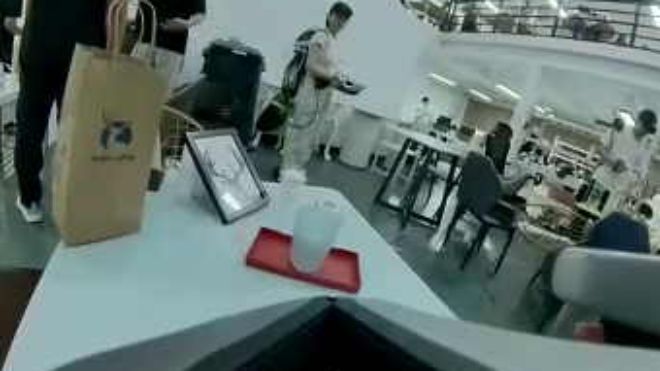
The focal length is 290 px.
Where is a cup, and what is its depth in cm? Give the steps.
Position in the image: (317, 220)
Opposite edges: (301, 271), (325, 199)
Span in the image = sqrt((325 - 301)**2 + (271 - 199)**2) = 76 px
True span ~ 12.8 cm
Distance = focal length * true span / span in the image = 290 * 12.8 / 76 = 48.8 cm
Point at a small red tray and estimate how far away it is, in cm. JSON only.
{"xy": [270, 251], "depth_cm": 49.2}
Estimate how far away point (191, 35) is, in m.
2.548
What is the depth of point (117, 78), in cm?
31.4
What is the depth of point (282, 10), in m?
2.883
